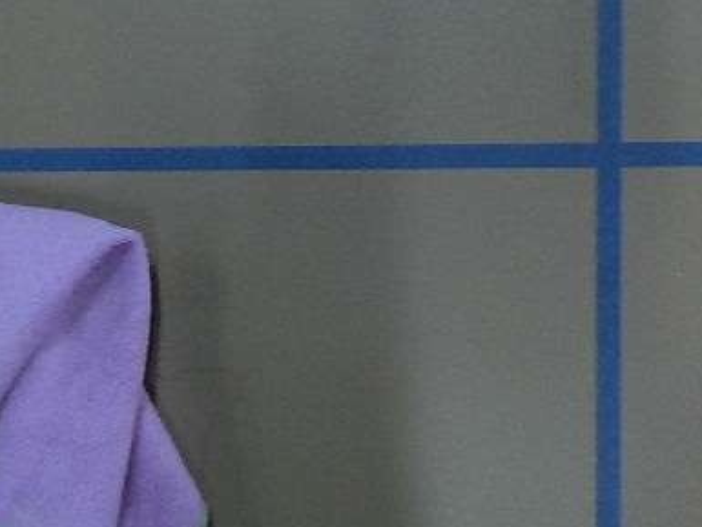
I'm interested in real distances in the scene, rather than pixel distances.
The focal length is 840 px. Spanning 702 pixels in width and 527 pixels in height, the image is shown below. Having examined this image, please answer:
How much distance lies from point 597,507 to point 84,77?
0.932 ft

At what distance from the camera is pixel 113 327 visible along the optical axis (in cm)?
35.1

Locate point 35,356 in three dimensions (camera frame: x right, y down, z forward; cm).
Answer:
(-12.8, 3.8, 35.0)

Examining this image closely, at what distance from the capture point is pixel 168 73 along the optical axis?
1.205ft

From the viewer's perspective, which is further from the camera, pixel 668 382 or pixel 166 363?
pixel 166 363

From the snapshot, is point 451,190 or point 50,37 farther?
point 50,37

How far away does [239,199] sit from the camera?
363 millimetres

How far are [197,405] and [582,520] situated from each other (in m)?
0.17

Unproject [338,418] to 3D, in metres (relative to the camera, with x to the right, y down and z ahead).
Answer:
(-0.005, 0.066, 0.357)

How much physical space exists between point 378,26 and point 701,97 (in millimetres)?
136

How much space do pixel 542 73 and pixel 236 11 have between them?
0.433 ft

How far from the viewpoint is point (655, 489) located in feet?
1.11

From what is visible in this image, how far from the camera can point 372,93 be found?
0.35 m

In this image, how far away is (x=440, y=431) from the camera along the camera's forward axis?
0.35 metres

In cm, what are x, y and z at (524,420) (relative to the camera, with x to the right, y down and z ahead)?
(7.2, 6.5, 34.6)

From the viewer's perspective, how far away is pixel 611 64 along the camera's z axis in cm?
34.1

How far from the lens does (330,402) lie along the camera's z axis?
35.8cm

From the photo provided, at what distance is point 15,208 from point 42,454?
102mm

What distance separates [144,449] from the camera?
13.97 inches

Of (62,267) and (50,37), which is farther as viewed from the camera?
(50,37)

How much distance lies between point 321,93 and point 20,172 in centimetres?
13.7
